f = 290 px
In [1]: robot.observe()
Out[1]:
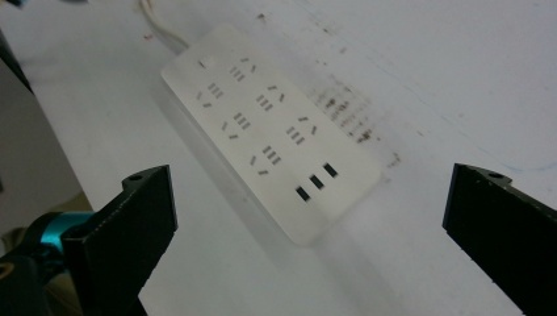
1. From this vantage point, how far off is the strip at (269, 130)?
0.238 meters
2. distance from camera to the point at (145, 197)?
0.080 meters
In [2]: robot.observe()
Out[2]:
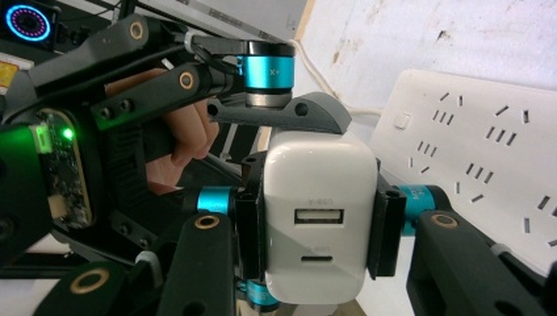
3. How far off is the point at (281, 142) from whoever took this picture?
0.093 meters
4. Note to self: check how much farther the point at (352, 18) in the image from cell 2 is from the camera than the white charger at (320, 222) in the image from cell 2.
0.289 meters
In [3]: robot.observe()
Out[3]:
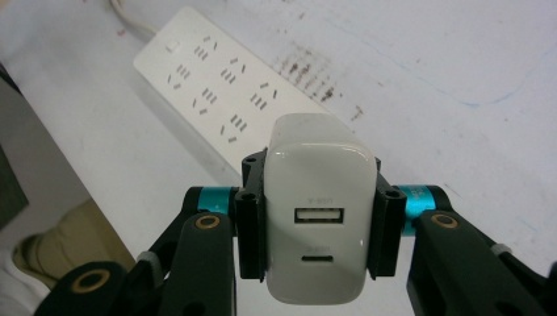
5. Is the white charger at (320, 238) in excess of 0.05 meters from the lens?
yep
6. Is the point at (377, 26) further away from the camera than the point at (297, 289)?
yep
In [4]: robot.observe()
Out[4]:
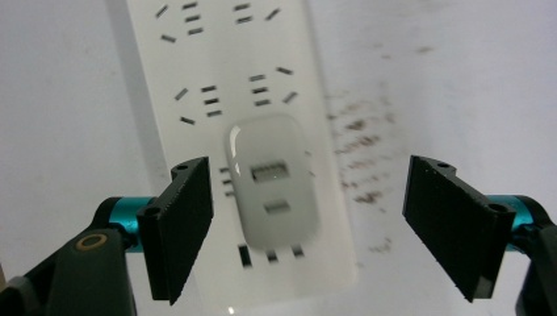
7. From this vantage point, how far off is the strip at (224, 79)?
0.144 meters
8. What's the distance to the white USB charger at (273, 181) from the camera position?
0.147 meters
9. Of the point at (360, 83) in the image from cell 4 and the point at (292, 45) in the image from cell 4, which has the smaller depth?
the point at (292, 45) in the image from cell 4
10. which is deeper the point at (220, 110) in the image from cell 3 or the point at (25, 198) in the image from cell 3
the point at (25, 198) in the image from cell 3
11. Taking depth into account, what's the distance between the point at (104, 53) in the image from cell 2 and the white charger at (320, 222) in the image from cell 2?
0.083 meters
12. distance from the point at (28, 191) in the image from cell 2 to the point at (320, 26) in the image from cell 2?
0.464 meters
